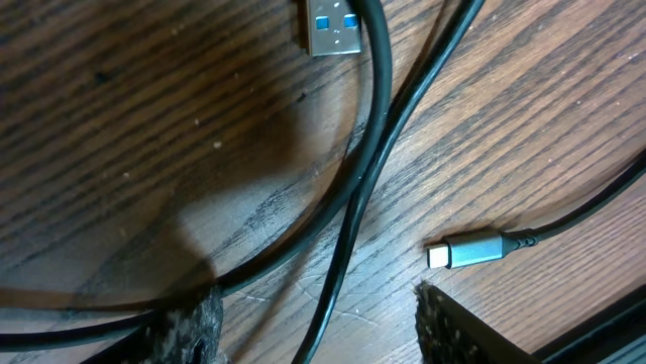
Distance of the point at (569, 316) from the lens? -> 183 millimeters or so.
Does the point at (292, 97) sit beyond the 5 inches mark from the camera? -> no
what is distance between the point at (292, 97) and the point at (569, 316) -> My estimate is 204 millimeters.
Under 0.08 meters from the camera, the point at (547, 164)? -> no
